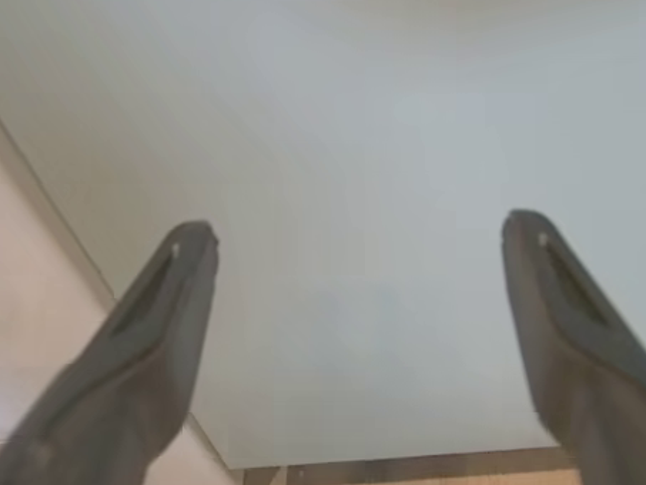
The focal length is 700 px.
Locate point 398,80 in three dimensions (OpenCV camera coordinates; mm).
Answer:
(27, -57, 243)

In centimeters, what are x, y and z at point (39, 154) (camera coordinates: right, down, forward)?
(-11.2, -3.5, 28.0)

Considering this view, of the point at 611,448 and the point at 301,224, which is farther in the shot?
the point at 301,224

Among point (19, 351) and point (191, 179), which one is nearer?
point (191, 179)

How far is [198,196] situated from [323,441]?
0.223m

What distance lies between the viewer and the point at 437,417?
16.90 inches

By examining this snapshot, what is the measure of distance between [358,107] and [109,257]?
0.471ft

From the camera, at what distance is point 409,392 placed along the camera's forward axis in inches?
16.05

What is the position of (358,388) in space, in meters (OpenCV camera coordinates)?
(0.021, 0.082, 0.407)

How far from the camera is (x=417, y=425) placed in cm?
43.5

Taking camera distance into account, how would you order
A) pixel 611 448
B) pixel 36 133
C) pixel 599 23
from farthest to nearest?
1. pixel 36 133
2. pixel 599 23
3. pixel 611 448

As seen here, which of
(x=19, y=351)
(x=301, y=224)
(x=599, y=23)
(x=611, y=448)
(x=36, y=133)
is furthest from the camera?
(x=19, y=351)

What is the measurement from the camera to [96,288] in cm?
35.2

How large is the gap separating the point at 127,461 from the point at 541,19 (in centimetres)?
19.6

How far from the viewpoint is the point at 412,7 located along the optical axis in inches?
8.66

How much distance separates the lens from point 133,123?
0.867 ft

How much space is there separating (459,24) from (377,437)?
0.295m

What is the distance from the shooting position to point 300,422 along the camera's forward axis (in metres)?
0.438

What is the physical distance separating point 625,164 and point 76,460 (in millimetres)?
251

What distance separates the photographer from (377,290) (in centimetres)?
33.8

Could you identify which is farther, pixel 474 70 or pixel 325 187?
pixel 325 187

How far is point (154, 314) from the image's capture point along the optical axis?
86mm
